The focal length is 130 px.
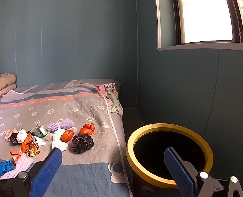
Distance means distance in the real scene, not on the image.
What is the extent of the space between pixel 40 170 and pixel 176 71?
778mm

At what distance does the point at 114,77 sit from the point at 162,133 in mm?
1496

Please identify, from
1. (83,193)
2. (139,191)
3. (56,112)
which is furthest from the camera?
(56,112)

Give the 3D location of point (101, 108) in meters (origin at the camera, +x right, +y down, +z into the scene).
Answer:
(-0.113, 0.054, 0.700)

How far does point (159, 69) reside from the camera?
1006 millimetres

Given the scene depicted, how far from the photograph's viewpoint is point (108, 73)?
1822mm

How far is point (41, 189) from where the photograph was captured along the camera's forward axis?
2.23 inches

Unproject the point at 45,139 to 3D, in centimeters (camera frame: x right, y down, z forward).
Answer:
(-32.4, 17.1, 45.3)

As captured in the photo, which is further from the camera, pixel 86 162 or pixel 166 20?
pixel 166 20

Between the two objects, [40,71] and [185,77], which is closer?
[185,77]

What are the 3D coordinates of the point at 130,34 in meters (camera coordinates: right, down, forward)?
(0.145, -0.927, 1.662)

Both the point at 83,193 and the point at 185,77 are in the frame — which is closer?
the point at 83,193

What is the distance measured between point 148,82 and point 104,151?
1.066 meters

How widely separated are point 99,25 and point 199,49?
5.075 feet

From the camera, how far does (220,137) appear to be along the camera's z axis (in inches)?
13.35

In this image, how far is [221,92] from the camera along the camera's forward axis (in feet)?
1.155

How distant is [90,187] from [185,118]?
0.564m

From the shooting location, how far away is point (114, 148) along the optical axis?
0.426m

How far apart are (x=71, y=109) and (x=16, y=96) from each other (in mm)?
770

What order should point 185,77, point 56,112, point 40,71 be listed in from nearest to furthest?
point 185,77 → point 56,112 → point 40,71

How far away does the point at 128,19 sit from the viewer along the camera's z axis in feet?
5.200

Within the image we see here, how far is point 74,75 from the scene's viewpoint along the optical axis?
1795 mm

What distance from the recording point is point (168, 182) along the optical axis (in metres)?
0.207
